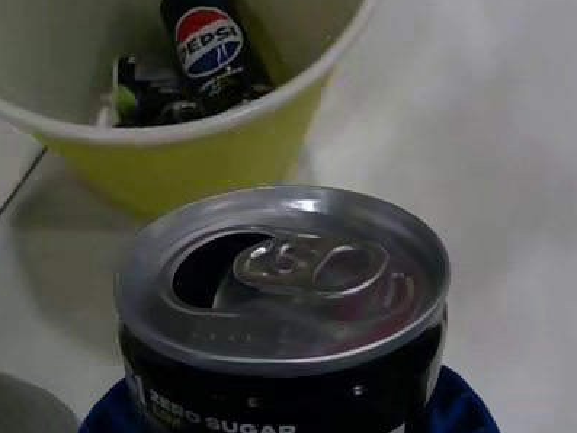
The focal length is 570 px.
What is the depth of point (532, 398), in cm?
39.9
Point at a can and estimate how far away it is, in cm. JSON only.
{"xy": [204, 23], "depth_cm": 37.0}
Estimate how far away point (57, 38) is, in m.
0.360
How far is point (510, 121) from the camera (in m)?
0.472
